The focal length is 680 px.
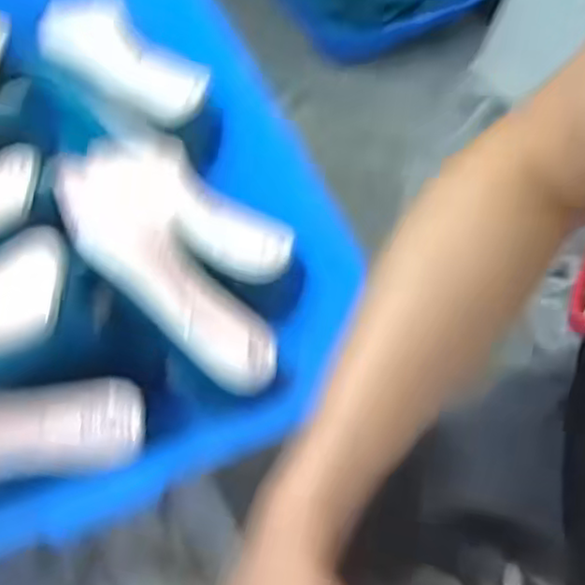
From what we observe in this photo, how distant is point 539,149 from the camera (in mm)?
343

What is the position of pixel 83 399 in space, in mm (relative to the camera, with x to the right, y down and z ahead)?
(-161, 82, 510)

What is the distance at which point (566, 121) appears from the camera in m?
0.332

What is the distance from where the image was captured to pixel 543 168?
34.8 cm

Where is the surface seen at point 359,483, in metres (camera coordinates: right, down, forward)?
(0.035, 0.102, 0.361)

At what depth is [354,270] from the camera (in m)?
0.572

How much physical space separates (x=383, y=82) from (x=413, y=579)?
1.163 meters

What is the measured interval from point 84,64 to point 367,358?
46.7cm

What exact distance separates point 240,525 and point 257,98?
15.09 inches

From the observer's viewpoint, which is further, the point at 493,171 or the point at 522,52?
the point at 522,52

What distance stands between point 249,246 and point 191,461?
0.188 m

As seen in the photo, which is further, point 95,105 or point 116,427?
point 95,105

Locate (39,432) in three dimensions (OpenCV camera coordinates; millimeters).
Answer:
(-192, 106, 496)

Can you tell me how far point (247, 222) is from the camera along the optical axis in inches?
23.49

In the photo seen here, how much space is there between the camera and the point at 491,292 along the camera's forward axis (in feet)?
1.227

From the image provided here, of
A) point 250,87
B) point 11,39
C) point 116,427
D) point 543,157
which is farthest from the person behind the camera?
point 11,39

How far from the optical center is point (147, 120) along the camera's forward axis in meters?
0.661

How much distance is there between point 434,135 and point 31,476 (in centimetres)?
145.5

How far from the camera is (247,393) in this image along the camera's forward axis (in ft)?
1.719

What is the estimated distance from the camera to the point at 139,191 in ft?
1.951

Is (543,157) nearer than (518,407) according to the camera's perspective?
Yes

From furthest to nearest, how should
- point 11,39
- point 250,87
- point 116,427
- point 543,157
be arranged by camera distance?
point 11,39 > point 250,87 > point 116,427 > point 543,157

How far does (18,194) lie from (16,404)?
175 mm
